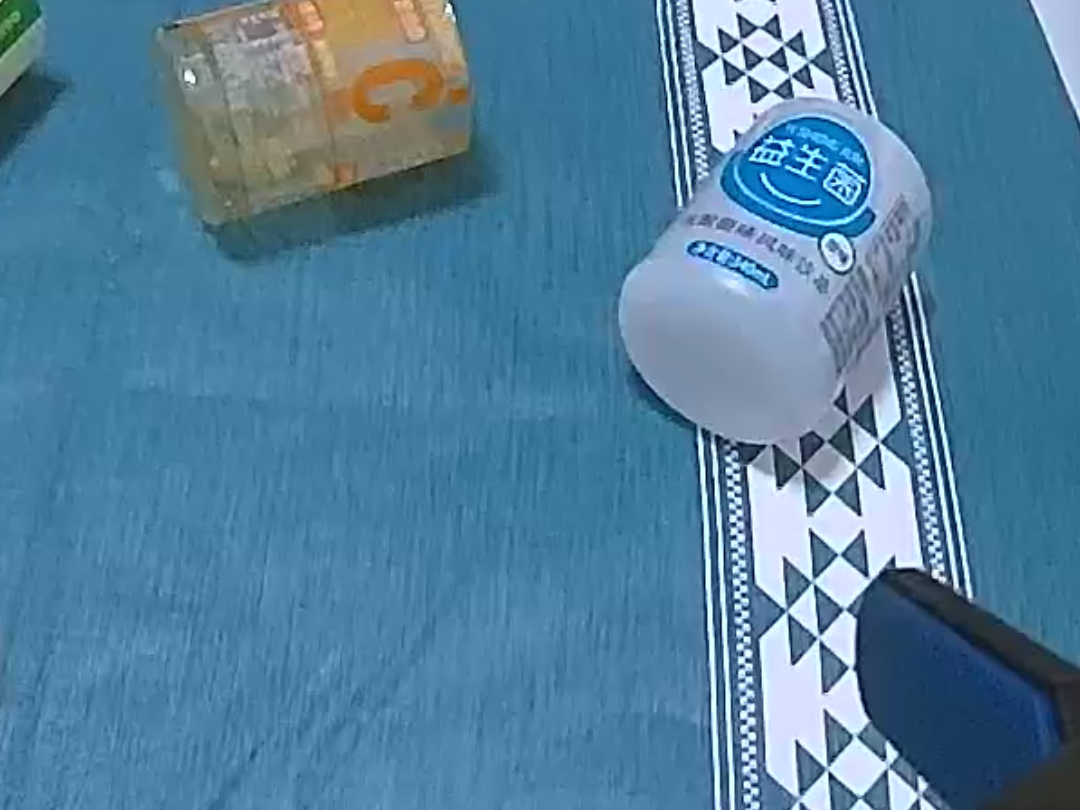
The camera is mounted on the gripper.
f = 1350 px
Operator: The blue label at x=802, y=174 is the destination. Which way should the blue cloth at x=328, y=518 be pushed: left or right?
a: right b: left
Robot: a
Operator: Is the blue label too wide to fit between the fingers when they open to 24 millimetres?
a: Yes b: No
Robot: a
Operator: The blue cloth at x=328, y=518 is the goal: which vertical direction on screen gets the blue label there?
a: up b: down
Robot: b
